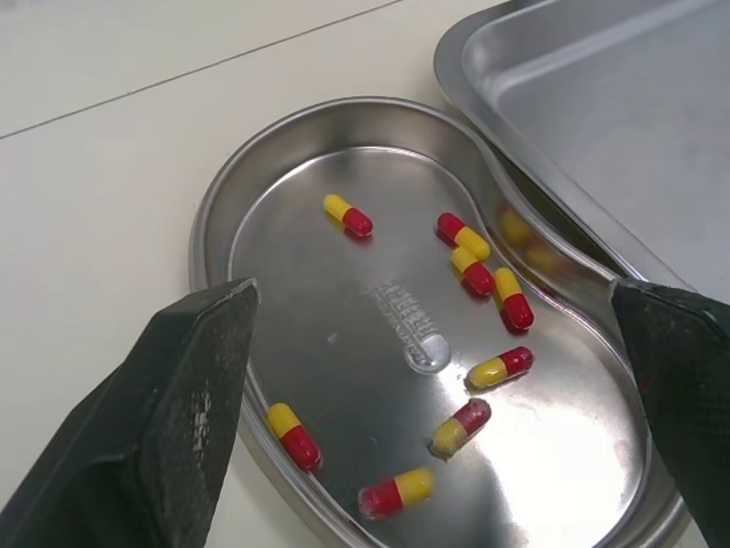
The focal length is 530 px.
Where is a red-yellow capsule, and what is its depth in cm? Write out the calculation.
Position in the image: (288, 428)
Edge pixels: (272, 407), (317, 469)
Span in pixels = √((317 − 272)² + (469 − 407)²) = 77 px
True span ≈ 2.1 cm
Depth = focal length × true span ÷ span in pixels = 530 × 2.1 ÷ 77 = 14.5 cm
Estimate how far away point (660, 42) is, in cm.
26.9
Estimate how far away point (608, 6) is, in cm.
26.6
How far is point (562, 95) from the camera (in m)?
0.241
